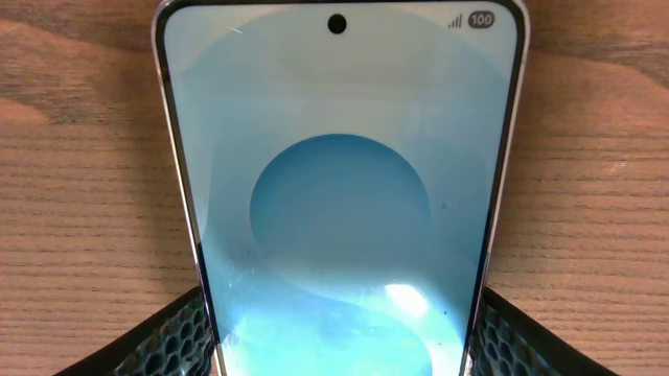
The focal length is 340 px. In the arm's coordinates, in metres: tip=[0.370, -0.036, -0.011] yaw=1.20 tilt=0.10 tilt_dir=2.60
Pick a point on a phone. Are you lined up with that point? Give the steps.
Phone: at (342, 99)
Spot straight below the gripper: (334, 308)
Error right in the image ~ 0.001 m
Error up in the image ~ 0.058 m
Image right, in the arm's axes = (cos(yaw), sin(yaw)) = (cos(1.20), sin(1.20)) = (0.362, 0.932)
Image up, in the arm's axes = (-sin(yaw), cos(yaw)) = (-0.932, 0.362)
Move = error right * image right + error up * image up = 0.001 * (0.362, 0.932) + 0.058 * (-0.932, 0.362) = (-0.054, 0.022) m
New position = tip + move = (0.370, -0.036) + (-0.054, 0.022) = (0.316, -0.014) m
Distance to move = sqrt((-0.054)**2 + 0.022**2) = 0.058 m
Lined up (within 0.02 m)? 0.058 >= 0.02, so no
